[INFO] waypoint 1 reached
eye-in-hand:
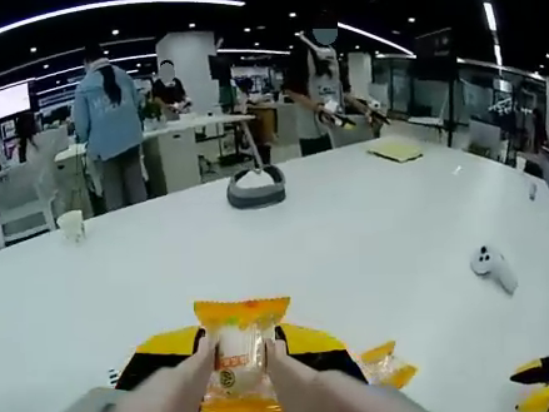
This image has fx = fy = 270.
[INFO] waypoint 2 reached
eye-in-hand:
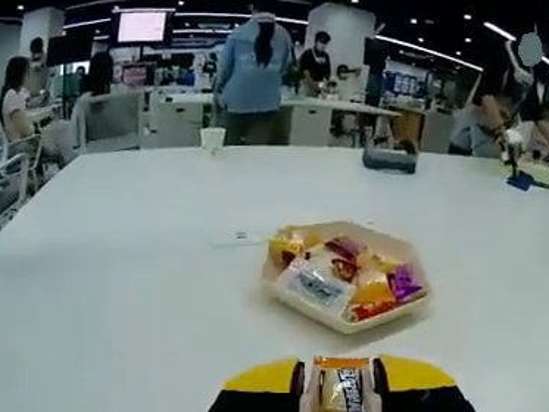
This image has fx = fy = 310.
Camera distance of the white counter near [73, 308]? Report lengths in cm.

29.9cm

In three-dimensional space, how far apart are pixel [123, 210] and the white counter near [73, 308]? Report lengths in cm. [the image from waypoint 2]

26.2cm

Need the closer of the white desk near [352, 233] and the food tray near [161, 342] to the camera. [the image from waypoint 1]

the food tray

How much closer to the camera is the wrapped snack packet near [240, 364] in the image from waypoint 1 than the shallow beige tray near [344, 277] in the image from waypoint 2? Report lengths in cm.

25.5cm

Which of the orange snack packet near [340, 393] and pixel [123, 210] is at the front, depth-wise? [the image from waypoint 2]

the orange snack packet near [340, 393]

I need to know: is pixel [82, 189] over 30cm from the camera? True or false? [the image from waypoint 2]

true

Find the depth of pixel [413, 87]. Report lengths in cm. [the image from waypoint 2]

482.1cm

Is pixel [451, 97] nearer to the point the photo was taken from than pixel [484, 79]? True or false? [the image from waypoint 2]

false

